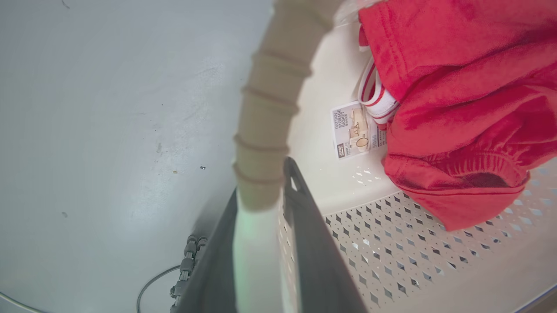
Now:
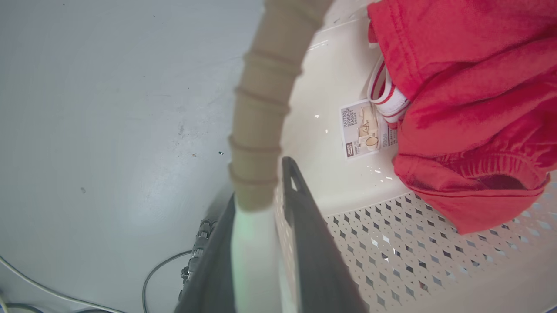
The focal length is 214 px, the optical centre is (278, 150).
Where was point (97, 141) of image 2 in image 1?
[73, 164]
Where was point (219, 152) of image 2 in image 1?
[201, 167]
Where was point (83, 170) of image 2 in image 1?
[63, 193]
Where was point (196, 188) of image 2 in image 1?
[180, 205]
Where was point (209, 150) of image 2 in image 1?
[190, 166]
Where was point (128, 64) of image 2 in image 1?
[97, 82]
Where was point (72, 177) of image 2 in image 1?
[52, 201]
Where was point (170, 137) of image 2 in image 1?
[149, 155]
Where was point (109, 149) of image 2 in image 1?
[86, 171]
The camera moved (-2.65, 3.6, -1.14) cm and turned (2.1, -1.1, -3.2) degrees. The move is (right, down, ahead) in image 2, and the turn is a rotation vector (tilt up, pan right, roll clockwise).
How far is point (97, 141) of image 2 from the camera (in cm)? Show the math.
Match in image 1: (73, 164)
Lens distortion: too large to triangulate
Depth ≈ 40.0 cm
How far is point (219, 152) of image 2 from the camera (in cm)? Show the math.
Match in image 1: (201, 167)
Lens distortion: small
With the camera's turn undone = (201, 167) rotated by (-2.1, 1.1, 3.2) degrees = (204, 171)
Shift in y = 171 - 152 = 19 px
Pixels from centre = 171 - 150 = 21 px
Depth = (focal length * move down - pixels from centre * move ahead) / shift = (214 * 3.6 - 21 * (-1.14)) / 19 = (770.4 - (-23.94)) / 19 = 794.34 / 19 = 41.8 cm
